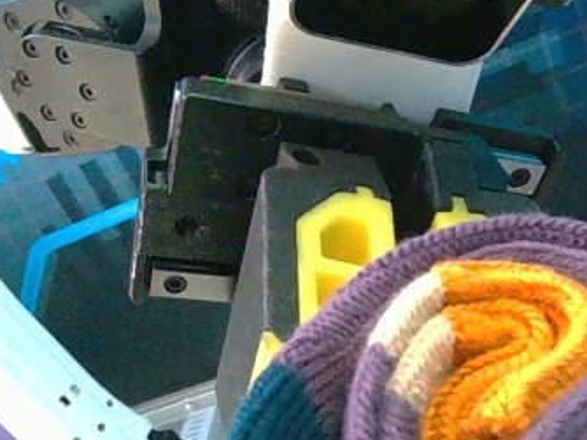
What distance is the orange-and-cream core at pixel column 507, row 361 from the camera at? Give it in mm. 72mm
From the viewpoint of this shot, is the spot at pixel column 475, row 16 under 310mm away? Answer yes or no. yes
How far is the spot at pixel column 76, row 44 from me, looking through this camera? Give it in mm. 239mm
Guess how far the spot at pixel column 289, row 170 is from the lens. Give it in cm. 13.4cm
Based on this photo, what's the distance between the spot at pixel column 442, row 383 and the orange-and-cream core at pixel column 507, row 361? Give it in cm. 0.7cm
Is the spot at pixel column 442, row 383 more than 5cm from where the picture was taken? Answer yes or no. yes
